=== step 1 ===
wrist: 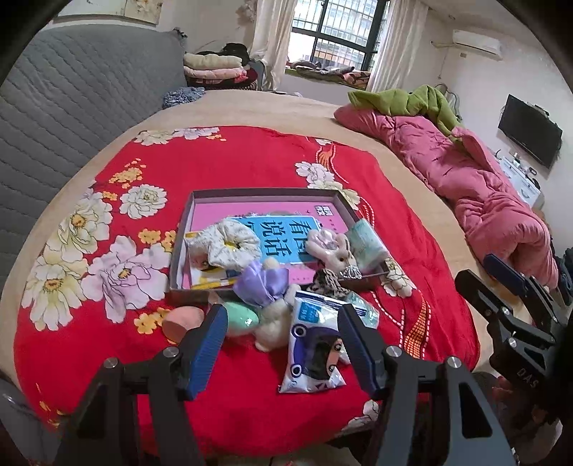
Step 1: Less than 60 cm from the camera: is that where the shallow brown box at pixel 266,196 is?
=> Yes.
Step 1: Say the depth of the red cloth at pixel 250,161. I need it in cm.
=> About 53.2 cm.
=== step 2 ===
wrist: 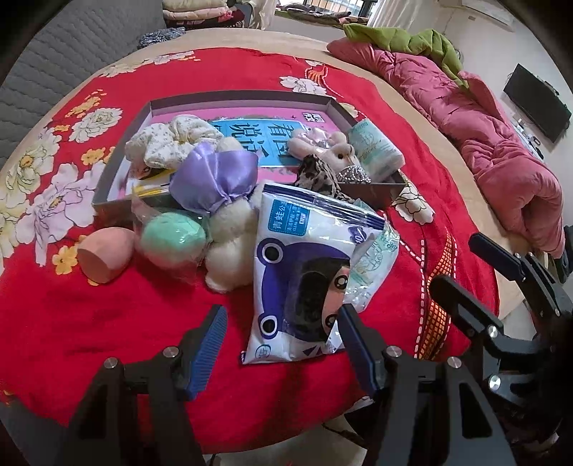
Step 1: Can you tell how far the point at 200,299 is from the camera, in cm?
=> About 25.3 cm.
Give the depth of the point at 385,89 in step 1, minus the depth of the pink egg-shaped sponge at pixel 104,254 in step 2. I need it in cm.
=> 206.7 cm.
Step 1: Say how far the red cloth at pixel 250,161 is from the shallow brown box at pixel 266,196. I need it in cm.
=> About 16.6 cm.
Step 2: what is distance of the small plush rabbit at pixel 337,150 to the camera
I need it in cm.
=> About 18.5 cm.
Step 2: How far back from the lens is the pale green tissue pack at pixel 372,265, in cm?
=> About 15.6 cm.
